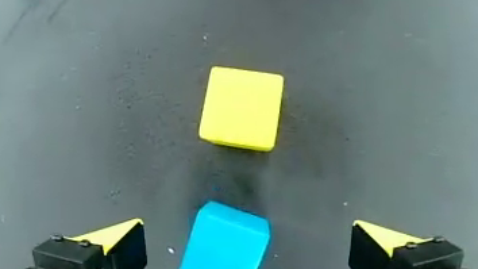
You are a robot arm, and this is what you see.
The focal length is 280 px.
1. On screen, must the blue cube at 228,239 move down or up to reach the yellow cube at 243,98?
Up.
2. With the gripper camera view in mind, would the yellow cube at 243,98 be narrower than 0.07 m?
Yep.
